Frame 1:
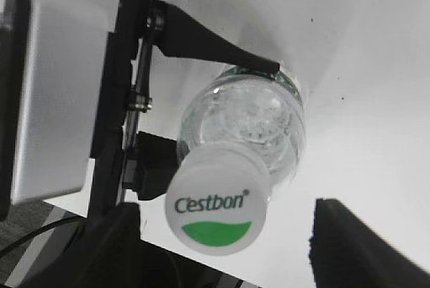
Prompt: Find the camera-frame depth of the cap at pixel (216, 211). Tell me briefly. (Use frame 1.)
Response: I'd estimate 12.1 cm.

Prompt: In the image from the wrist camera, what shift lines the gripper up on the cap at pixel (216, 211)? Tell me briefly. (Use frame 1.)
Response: Roughly 0.3 cm left and 0.6 cm up.

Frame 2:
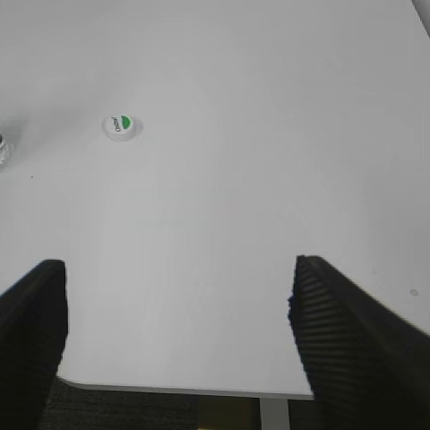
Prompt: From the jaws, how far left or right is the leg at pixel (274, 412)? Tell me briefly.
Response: It's 8.0 cm right.

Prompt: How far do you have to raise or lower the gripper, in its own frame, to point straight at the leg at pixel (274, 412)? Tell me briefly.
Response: You need 24.5 cm down.

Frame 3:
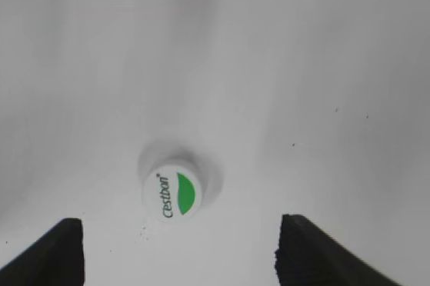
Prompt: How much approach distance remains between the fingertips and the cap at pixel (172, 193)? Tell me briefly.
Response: About 7.0 cm.

